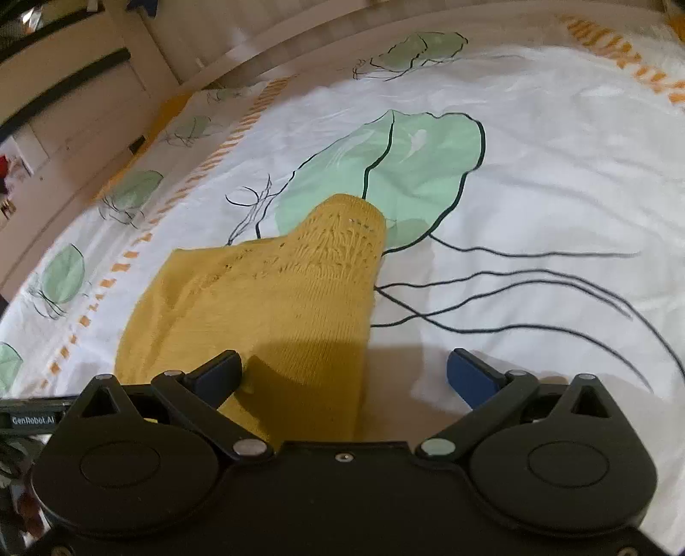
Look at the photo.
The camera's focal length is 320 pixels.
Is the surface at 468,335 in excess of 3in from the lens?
yes
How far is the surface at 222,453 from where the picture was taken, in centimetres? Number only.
5.5
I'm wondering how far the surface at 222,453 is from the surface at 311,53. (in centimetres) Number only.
106.6
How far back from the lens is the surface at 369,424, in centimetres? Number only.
12.7
